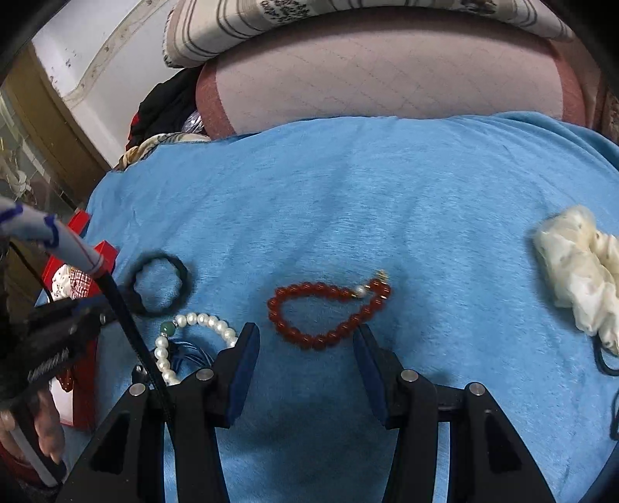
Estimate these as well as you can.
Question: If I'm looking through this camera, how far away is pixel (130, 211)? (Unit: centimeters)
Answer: 32.4cm.

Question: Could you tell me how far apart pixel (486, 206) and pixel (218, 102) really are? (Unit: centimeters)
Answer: 45.2cm.

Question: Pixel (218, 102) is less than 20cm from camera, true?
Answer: No.

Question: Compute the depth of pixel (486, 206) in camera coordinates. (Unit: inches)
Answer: 5.5in.

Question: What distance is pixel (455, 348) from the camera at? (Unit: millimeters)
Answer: 100mm.

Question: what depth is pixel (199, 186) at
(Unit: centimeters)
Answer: 28.4cm.

